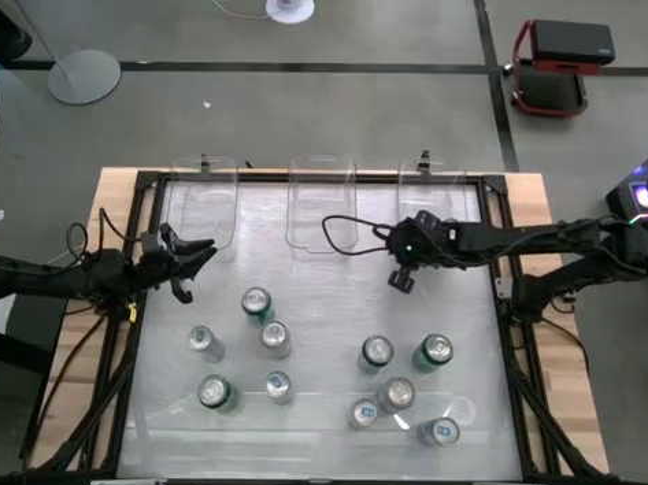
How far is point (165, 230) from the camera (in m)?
0.886
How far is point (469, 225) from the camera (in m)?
0.792
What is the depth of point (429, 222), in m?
0.948
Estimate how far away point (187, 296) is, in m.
0.815
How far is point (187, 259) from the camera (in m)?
0.848
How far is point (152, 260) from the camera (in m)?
0.812
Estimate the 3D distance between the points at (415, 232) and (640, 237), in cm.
34.6
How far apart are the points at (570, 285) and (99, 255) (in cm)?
86.4
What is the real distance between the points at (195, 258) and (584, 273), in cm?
71.3
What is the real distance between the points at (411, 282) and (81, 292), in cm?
66.7
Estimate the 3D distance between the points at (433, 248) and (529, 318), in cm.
30.1
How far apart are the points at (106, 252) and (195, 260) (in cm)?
15.9
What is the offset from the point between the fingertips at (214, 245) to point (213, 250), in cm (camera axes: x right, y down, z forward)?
0.0, 0.8, -1.2
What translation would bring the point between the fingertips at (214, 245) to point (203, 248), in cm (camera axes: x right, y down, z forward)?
-2.4, 0.6, 0.9
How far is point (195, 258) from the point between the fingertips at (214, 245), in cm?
4.7
